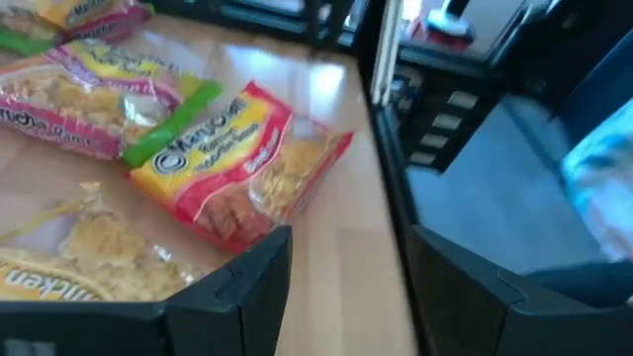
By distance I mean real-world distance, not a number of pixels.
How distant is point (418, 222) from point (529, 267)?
4.757 ft

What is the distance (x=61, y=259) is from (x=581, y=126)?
281.0cm

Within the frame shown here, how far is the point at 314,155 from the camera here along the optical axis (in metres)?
0.256

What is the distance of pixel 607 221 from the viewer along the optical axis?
65.44 inches

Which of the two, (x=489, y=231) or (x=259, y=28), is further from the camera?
(x=489, y=231)

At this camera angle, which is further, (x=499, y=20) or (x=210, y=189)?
(x=499, y=20)

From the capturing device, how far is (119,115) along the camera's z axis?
223mm

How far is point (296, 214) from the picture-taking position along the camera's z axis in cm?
24.8

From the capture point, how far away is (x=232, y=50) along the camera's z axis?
1.309ft

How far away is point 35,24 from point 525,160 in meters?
2.338

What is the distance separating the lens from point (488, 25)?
283.4 centimetres

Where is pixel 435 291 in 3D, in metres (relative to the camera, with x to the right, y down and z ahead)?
(0.031, 0.029, 0.085)

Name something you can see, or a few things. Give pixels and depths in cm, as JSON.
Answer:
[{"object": "red-banded packet", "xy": [232, 169], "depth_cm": 23.1}]

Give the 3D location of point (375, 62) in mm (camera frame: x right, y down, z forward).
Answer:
(74, -156, 420)

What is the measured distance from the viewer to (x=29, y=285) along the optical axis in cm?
14.6

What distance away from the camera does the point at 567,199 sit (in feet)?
6.034

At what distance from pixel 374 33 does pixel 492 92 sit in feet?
0.715

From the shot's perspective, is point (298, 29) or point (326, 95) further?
point (298, 29)
